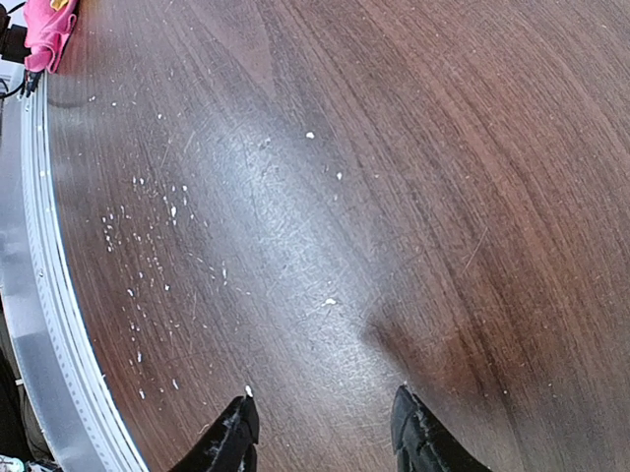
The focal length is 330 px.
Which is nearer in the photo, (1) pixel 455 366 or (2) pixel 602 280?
(2) pixel 602 280

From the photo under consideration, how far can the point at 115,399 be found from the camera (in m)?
0.229

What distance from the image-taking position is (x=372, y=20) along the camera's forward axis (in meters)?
0.116

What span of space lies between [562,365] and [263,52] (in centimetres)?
18.0

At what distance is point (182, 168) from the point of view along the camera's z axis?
0.550 feet

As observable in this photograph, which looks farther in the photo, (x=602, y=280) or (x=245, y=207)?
(x=245, y=207)

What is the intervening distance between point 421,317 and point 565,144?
7.9 cm

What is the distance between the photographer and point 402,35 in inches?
4.35

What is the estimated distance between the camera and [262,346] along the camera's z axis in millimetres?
146

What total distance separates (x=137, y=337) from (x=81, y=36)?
33.2cm

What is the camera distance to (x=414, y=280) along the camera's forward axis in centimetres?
11.3

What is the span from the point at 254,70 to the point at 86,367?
30.9cm

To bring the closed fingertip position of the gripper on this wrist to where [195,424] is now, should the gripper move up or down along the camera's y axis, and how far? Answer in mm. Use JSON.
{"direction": "down", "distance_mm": 65}

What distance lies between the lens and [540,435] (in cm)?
9.0

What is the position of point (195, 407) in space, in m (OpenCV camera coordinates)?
(-0.075, 0.105, 0.174)

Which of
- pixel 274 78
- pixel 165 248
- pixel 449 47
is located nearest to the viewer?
pixel 449 47

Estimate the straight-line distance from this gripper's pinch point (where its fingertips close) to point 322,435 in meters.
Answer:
0.055

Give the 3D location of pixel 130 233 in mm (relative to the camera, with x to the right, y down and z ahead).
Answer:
(-124, 0, 196)

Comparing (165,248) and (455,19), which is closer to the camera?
(455,19)

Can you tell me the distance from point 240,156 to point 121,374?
0.203 m

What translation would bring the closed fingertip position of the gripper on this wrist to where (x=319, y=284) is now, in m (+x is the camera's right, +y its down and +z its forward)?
(-0.002, -0.035, 0.039)

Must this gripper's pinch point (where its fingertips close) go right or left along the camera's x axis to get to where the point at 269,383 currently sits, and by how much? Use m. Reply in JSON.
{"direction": "left", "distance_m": 0.025}

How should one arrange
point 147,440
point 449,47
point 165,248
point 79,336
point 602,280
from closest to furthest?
1. point 602,280
2. point 449,47
3. point 165,248
4. point 147,440
5. point 79,336

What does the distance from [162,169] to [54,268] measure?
0.762 ft

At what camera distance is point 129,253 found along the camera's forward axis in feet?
0.646

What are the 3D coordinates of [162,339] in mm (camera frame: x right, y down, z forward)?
(-97, 65, 183)

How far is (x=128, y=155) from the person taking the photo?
0.642ft
